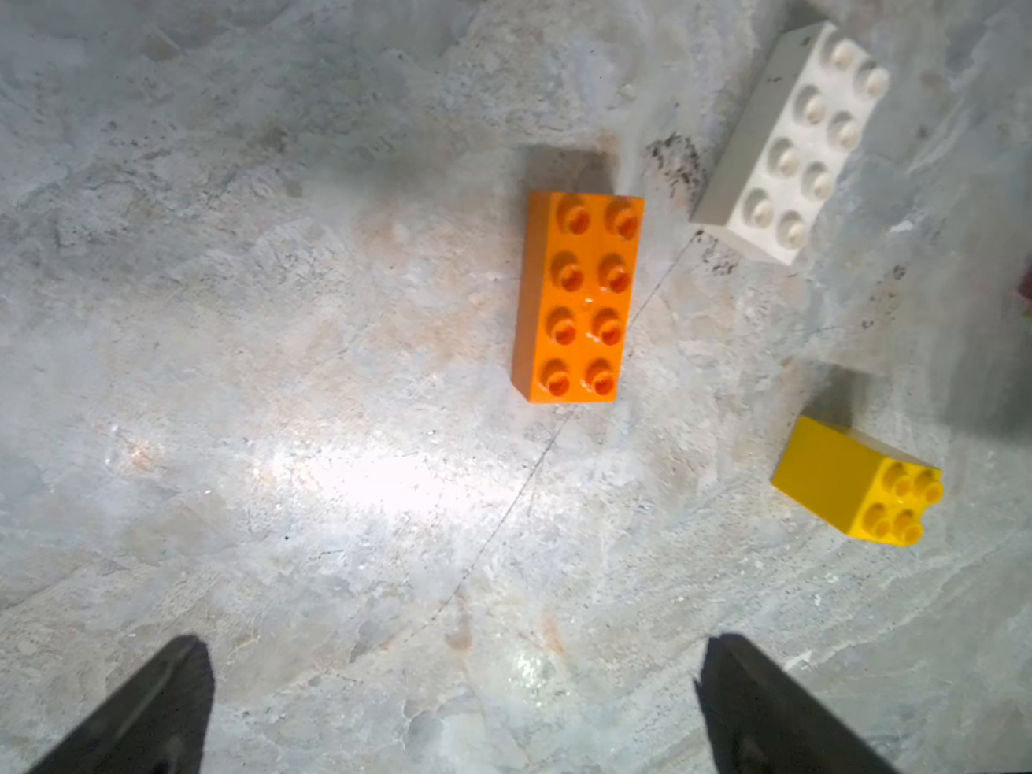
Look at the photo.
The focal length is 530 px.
[request] Assuming the white oblong brick at (x=789, y=142) stays put, should the orange oblong brick at (x=578, y=298) be carried down or up in the picture to reach it?
[reply] up
[request] In the picture, is the white oblong brick at (x=789, y=142) further left or further right than the orange oblong brick at (x=578, y=298)?
[reply] right
[request] Does the white oblong brick at (x=789, y=142) exceed the width that fits between gripper fingers opened to 6 cm?
[reply] no
